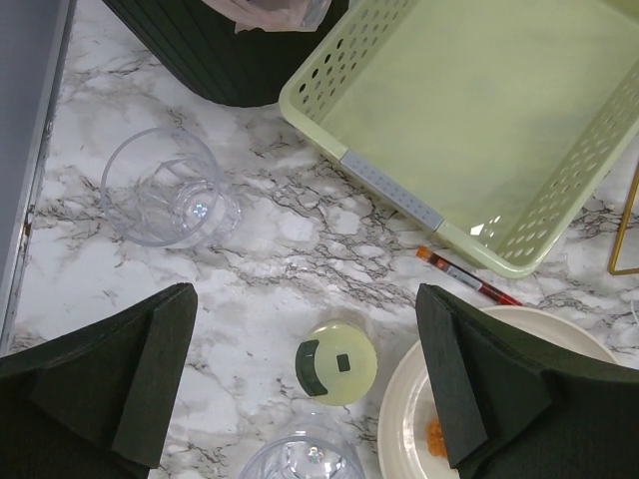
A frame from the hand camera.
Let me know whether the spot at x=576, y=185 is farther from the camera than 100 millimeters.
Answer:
yes
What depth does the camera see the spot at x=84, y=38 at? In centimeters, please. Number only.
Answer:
38.7
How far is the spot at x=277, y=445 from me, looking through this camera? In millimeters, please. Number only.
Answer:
237
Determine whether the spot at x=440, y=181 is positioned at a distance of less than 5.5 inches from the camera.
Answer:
no
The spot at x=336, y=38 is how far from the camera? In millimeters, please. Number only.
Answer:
283
